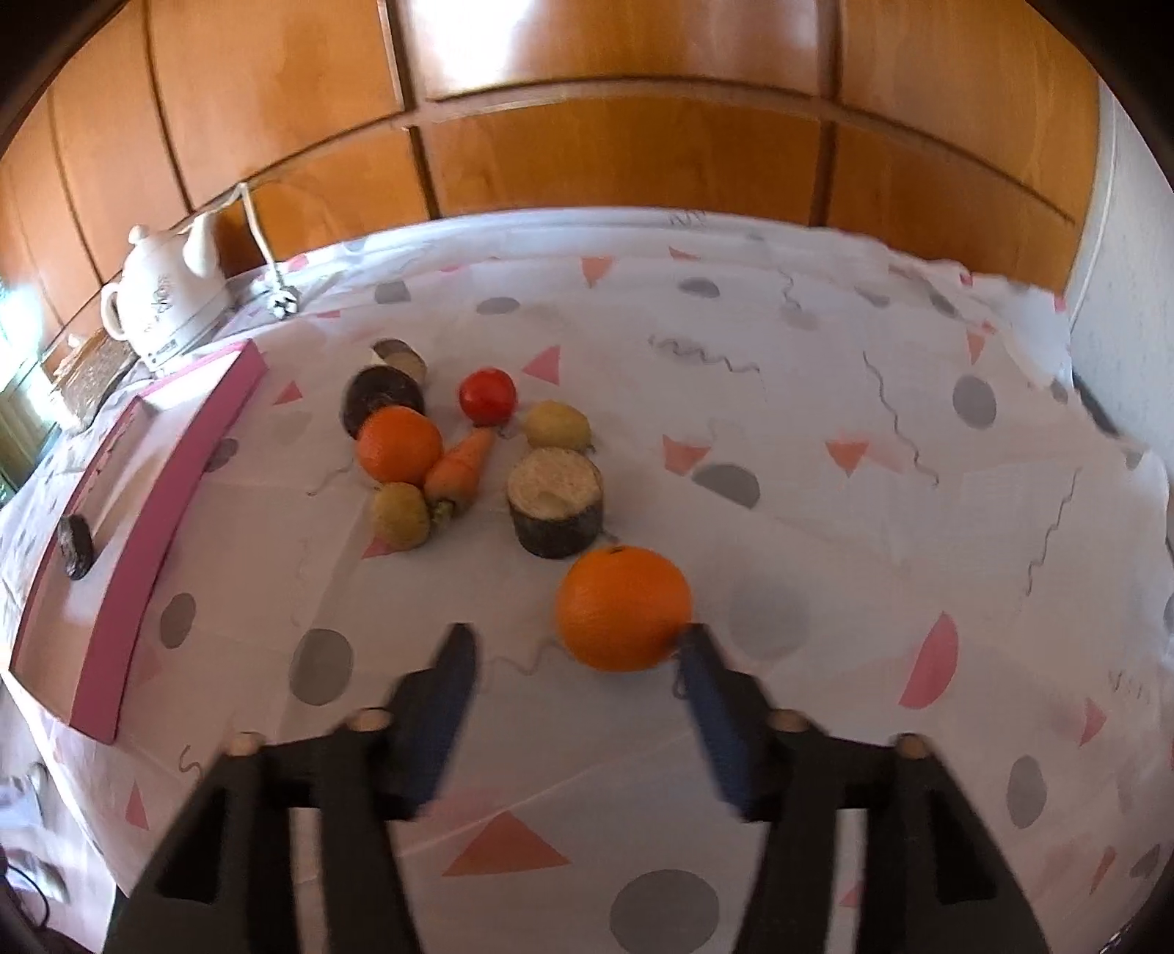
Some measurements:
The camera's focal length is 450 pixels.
| the carrot located at (x=450, y=485) measured width | 2.0 centimeters. |
| the tomato located at (x=486, y=395) depth value | 20.8 centimeters. |
| required jaw opening for the orange located at (x=621, y=604) | 3.8 centimeters. |
| depth at the carrot located at (x=450, y=485) | 17.4 centimeters. |
